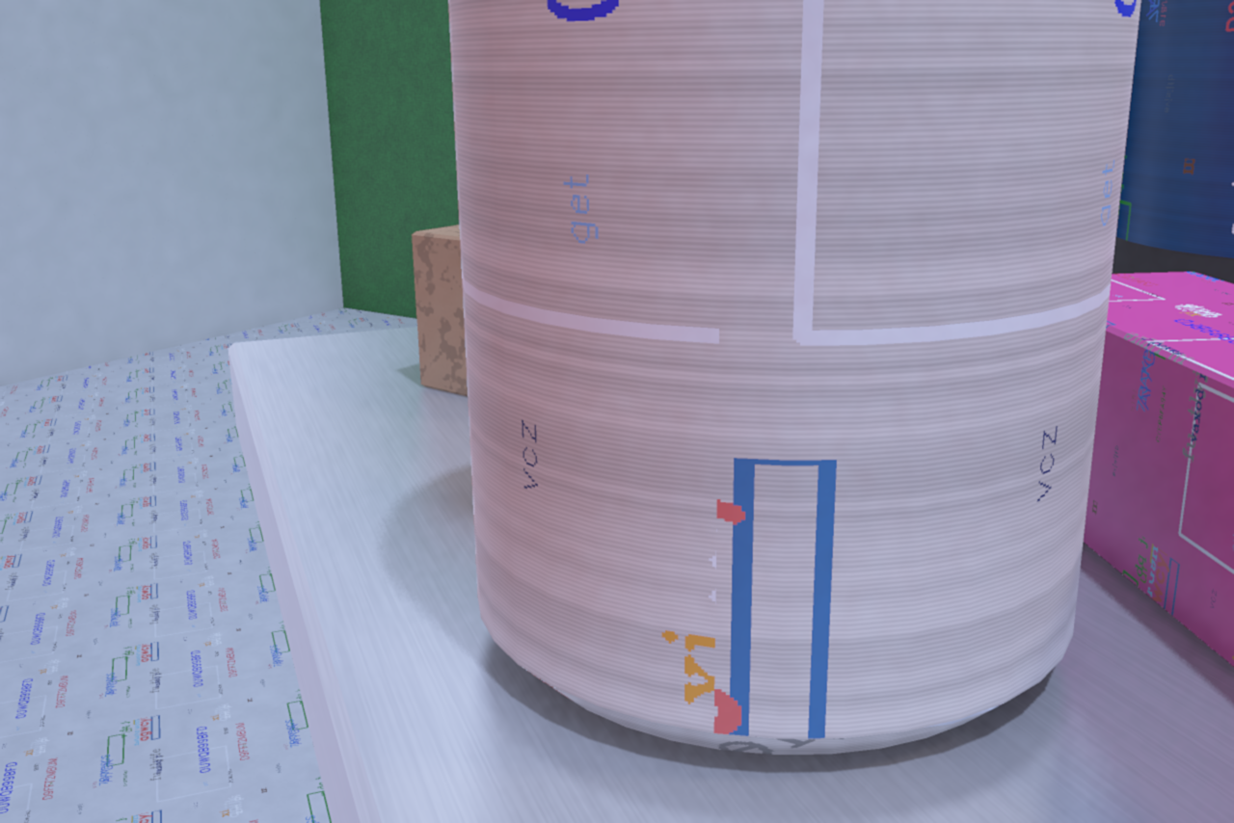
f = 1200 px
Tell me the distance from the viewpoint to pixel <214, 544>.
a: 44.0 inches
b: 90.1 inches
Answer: b
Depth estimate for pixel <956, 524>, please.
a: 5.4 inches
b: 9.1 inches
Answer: a
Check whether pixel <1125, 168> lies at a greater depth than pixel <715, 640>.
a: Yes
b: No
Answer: a
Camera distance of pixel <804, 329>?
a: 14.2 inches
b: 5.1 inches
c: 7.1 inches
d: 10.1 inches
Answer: b
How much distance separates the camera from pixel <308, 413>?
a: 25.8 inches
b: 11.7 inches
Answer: b
